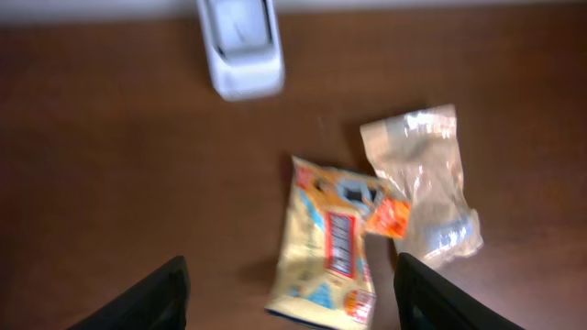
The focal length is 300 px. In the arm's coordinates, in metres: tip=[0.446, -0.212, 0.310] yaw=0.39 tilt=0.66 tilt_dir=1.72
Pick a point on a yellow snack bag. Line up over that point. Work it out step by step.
Yellow snack bag: pixel (343, 205)
Spot straight below the gripper: (251, 231)
Offset right in the image ~ 0.111 m
Offset up in the image ~ 0.034 m
Image right, in the arm's axes = (cos(yaw), sin(yaw)) = (cos(0.39), sin(0.39)) = (0.925, 0.380)
Image up, in the arm's axes = (-sin(yaw), cos(yaw)) = (-0.380, 0.925)
Move = offset right * image right + offset up * image up = 0.111 * (0.925, 0.380) + 0.034 * (-0.380, 0.925) = (0.090, 0.074) m
Goal = tip + move = (0.446, -0.212) + (0.090, 0.074) = (0.536, -0.138) m
Distance to move = sqrt(0.090**2 + 0.074**2) = 0.117 m
Lined up before moving (within 0.02 m)? 0.117 >= 0.02, so no
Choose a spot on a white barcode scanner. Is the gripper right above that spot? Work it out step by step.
White barcode scanner: pixel (239, 21)
Spot straight below the gripper: (251, 231)
Offset right in the image ~ -0.027 m
Offset up in the image ~ 0.261 m
Image right, in the arm's axes = (cos(yaw), sin(yaw)) = (cos(0.39), sin(0.39)) = (0.925, 0.380)
Image up, in the arm's axes = (-sin(yaw), cos(yaw)) = (-0.380, 0.925)
Move = offset right * image right + offset up * image up = -0.027 * (0.925, 0.380) + 0.261 * (-0.380, 0.925) = (-0.124, 0.231) m
Goal = tip + move = (0.446, -0.212) + (-0.124, 0.231) = (0.322, 0.019) m
Distance to move = sqrt((-0.124)**2 + 0.231**2) = 0.262 m
Lined up (within 0.02 m)? 0.262 >= 0.02, so no
